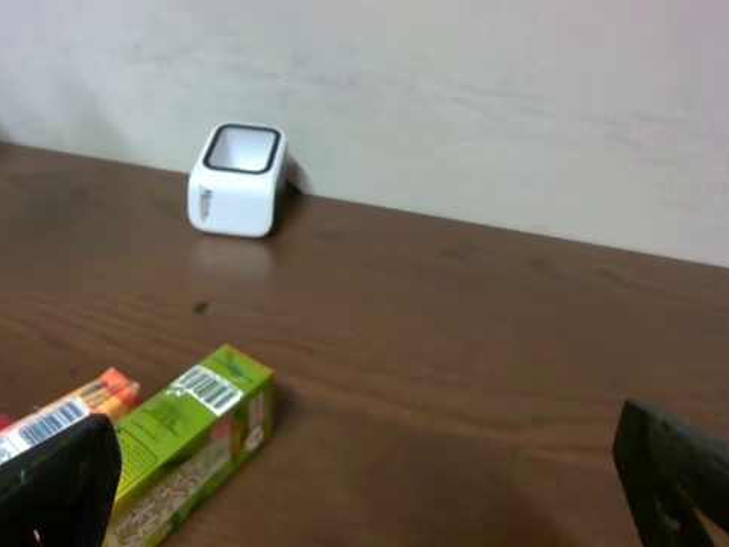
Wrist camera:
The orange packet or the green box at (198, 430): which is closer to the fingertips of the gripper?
green box
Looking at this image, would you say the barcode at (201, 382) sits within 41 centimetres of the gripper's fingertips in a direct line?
yes
